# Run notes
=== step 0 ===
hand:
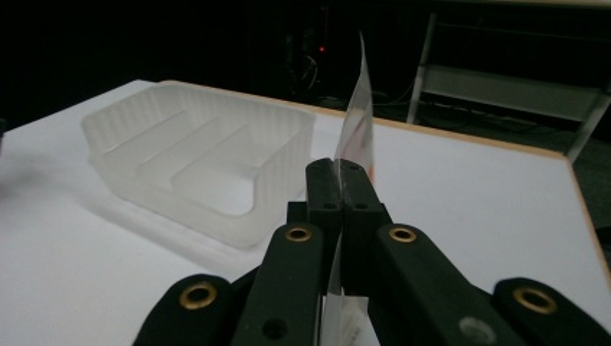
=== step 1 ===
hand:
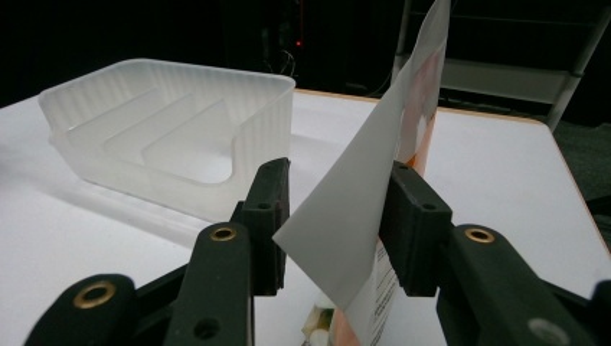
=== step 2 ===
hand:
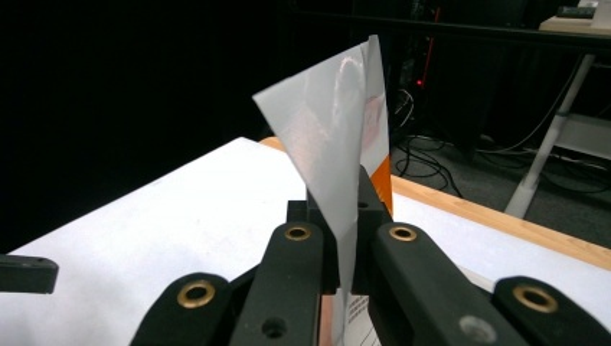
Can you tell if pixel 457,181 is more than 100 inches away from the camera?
No.
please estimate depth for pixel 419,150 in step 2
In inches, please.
Approx. 70.6 inches.
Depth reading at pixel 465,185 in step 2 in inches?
Approx. 59.3 inches.
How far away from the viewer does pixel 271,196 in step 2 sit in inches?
Approx. 15.4 inches.
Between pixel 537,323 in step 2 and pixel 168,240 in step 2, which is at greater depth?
Pixel 168,240 in step 2.
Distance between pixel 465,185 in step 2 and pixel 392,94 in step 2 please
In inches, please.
Approx. 24.4 inches.
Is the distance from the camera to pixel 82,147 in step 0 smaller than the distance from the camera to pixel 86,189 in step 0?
No.
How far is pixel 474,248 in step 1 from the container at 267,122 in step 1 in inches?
Approx. 9.1 inches.
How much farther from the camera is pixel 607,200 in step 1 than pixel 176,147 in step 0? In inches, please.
28.4 inches.
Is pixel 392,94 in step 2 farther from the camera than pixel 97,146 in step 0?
Yes.
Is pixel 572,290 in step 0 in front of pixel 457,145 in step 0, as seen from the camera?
Yes.
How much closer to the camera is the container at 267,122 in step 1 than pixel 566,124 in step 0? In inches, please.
54.5 inches.
